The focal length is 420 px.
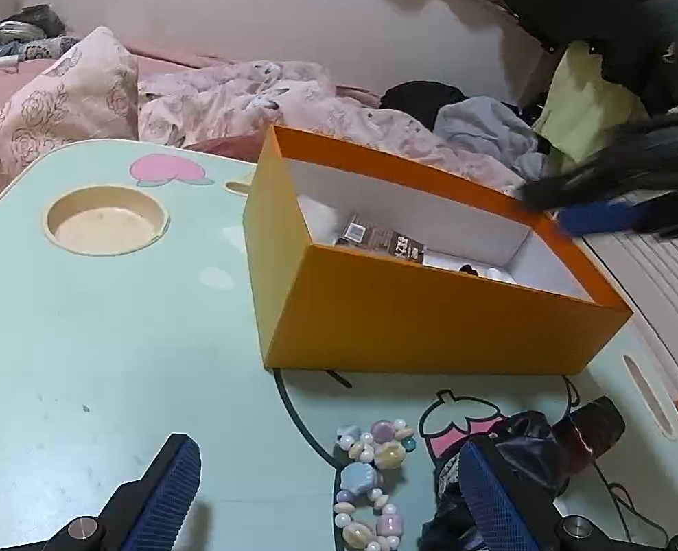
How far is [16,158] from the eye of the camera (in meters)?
0.27

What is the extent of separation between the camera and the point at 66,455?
0.12 metres

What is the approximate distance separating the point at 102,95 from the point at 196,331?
0.28 metres

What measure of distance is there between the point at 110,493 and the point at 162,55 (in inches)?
56.12

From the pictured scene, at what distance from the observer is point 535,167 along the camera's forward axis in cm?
113.5

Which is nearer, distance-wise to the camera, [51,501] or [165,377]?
[51,501]

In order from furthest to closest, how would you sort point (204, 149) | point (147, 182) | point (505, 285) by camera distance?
point (204, 149)
point (147, 182)
point (505, 285)

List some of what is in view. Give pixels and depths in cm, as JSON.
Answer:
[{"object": "dark brown printed packet", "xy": [385, 239], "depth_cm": 27.1}]

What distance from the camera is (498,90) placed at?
54.76 inches

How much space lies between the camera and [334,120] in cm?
58.6

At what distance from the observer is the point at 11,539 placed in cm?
8.4

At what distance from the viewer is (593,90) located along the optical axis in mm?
896

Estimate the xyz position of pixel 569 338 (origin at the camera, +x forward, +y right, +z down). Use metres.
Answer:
(0.239, 0.147, 0.036)

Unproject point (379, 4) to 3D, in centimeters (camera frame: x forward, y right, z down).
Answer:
(119.1, 13.8, -90.6)

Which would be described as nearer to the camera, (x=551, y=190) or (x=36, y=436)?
(x=36, y=436)

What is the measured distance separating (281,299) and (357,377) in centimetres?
5.9

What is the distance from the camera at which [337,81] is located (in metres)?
1.35

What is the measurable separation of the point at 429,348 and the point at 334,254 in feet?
0.27
